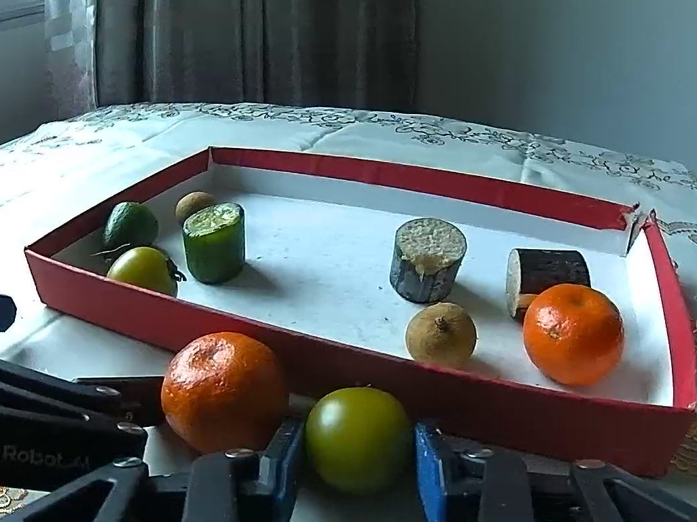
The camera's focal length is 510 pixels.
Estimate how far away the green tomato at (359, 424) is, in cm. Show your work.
Real span ≈ 2.9 cm
Edge pixels: (359, 387), (359, 494)
Apparent span = 494 − 387 = 107 px
Distance from the camera = focal length × real span ÷ apparent span = 510 × 2.9 ÷ 107 = 13.8 cm
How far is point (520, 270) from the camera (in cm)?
22.5
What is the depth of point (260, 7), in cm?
89.0
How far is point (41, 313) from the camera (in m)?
0.239
